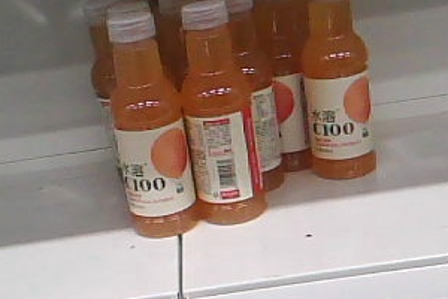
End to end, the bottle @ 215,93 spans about 7.8 in.
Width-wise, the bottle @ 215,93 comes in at 2.3 in.
